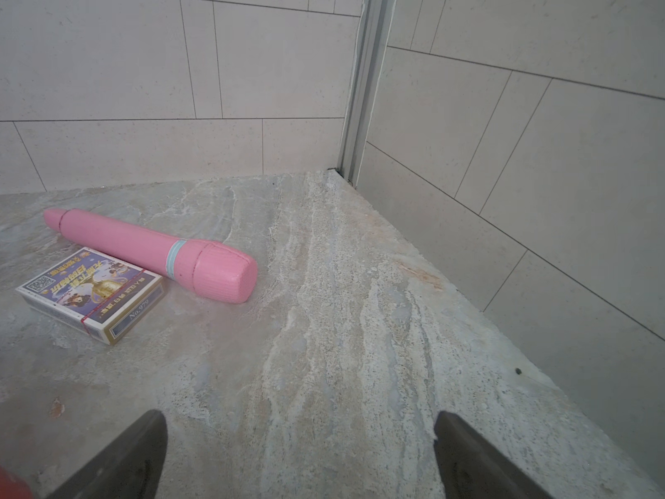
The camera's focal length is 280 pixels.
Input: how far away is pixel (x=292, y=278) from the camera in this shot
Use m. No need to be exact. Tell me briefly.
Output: In this image, the depth of pixel (x=292, y=278) is roughly 0.27 m.
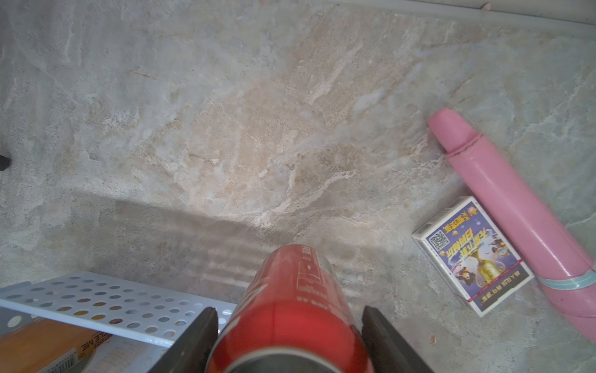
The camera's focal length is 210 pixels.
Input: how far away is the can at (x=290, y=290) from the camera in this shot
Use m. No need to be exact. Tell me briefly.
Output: In this image, the depth of the can at (x=290, y=290) is roughly 0.08 m.
